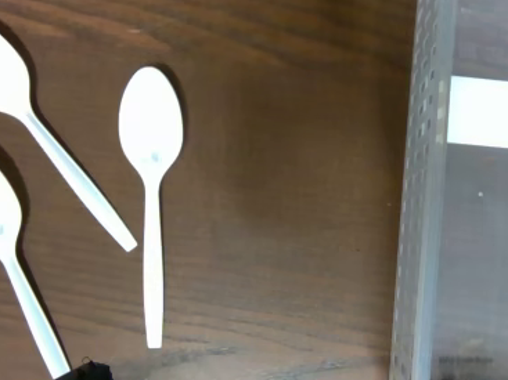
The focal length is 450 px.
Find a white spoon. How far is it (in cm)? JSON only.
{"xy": [152, 134], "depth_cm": 27.7}
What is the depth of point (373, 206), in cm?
29.3
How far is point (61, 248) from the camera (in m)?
0.272
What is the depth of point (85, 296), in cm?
27.3
